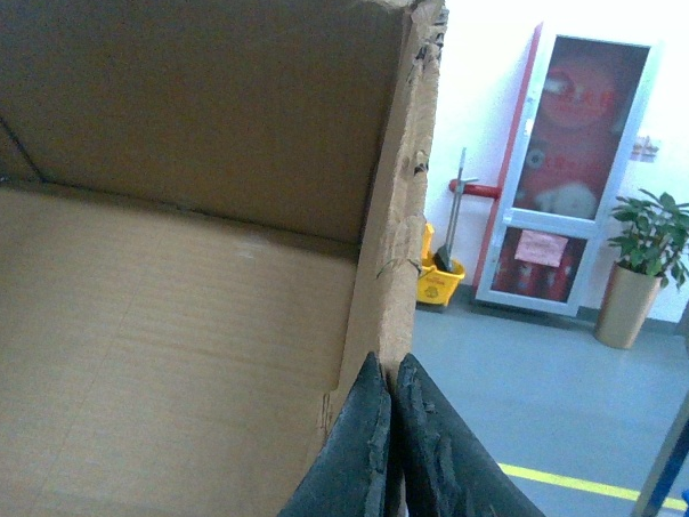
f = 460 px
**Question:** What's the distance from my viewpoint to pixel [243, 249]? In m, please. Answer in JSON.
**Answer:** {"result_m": 0.333}

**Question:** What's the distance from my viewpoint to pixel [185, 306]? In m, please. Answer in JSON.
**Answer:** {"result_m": 0.305}

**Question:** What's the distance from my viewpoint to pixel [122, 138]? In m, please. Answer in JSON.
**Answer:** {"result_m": 0.297}

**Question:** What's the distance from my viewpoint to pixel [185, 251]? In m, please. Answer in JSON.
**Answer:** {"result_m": 0.329}

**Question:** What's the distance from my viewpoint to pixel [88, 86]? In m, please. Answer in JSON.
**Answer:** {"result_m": 0.265}

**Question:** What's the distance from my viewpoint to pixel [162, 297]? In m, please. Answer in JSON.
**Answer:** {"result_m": 0.308}

